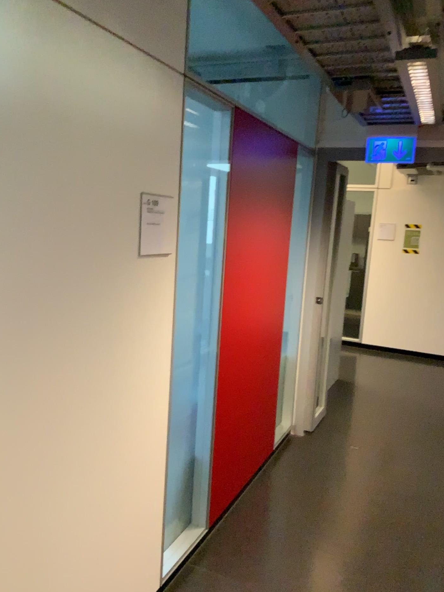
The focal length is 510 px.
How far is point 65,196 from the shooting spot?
1.36m

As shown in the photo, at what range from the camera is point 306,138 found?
3.69m

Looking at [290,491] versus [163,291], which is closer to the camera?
[163,291]

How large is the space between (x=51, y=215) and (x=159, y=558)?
1.51m

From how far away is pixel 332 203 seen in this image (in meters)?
4.11

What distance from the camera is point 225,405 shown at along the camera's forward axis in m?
2.66

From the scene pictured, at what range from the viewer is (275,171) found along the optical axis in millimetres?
2860

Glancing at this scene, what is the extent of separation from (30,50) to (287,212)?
207 cm

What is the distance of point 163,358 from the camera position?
198 centimetres

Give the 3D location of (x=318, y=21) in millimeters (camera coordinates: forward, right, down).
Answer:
(1739, 331, -938)

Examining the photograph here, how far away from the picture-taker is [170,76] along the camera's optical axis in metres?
1.77

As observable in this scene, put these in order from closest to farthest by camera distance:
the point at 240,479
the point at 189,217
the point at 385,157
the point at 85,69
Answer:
the point at 85,69, the point at 189,217, the point at 240,479, the point at 385,157

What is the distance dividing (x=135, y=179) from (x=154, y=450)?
1.05 m

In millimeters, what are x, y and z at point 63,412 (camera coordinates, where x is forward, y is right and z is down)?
(1464, -454, 335)

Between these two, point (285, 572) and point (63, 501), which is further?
point (285, 572)

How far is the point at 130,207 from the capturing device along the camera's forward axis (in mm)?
1660

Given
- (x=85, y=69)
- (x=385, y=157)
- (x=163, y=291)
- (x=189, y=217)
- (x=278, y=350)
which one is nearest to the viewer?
(x=85, y=69)

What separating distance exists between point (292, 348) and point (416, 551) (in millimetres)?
1512

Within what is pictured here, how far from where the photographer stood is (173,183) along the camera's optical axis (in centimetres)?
186

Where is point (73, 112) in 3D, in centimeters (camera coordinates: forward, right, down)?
(135, -40, -49)

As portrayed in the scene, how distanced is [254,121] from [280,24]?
37.1 inches

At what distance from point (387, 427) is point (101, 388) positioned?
3.20 metres

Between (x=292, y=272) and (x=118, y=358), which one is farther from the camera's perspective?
(x=292, y=272)
